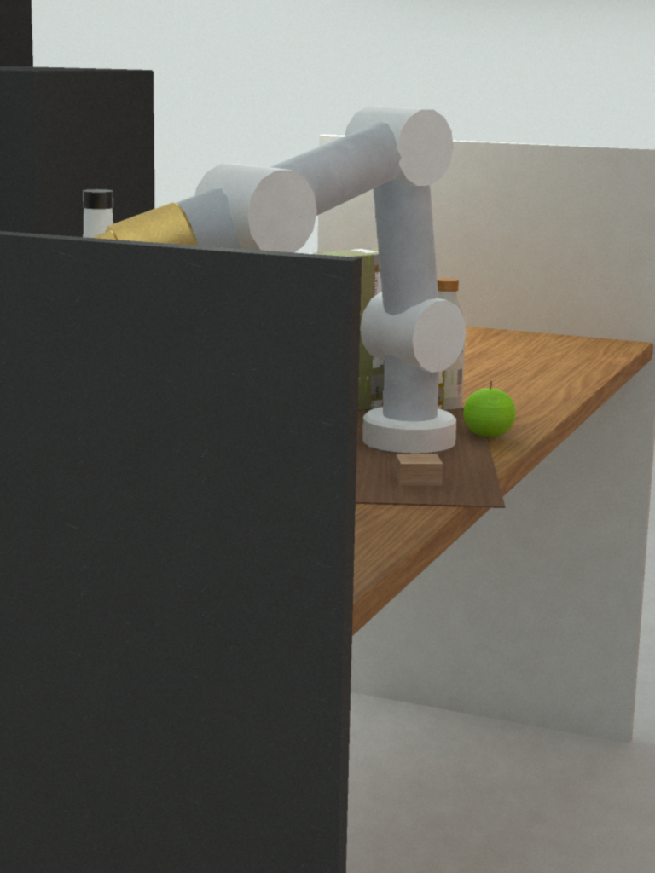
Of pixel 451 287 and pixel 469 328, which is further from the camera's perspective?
pixel 469 328

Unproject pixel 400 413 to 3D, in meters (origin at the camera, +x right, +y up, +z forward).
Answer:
(0.083, 0.026, 1.743)

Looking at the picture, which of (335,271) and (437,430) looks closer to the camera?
(335,271)

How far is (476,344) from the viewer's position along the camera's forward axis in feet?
7.89

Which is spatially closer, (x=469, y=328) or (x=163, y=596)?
(x=163, y=596)

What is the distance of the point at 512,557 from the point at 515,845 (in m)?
0.54

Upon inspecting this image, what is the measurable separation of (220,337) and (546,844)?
1344 millimetres

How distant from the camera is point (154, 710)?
4.285ft

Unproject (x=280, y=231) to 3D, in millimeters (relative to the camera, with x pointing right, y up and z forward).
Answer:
(-45, 193, 1439)

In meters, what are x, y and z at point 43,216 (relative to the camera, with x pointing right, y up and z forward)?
(-0.650, 0.505, 3.505)

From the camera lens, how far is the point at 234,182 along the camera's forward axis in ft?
4.72

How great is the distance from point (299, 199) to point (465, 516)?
1.184 ft

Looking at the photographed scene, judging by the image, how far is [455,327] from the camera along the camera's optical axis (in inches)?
68.02

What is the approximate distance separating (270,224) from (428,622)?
141.2cm

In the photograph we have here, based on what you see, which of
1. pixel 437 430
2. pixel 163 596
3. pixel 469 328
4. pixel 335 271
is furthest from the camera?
pixel 469 328

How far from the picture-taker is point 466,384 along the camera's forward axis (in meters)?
2.12

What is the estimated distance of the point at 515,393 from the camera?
6.787 ft

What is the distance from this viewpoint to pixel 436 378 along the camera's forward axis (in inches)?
68.83

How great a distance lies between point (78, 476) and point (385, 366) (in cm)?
55.4

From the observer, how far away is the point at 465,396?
204.7 cm

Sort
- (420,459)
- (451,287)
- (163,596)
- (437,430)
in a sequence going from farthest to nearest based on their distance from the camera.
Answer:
(451,287) → (437,430) → (420,459) → (163,596)

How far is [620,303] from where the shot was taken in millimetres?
2461

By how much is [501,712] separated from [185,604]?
1533 millimetres
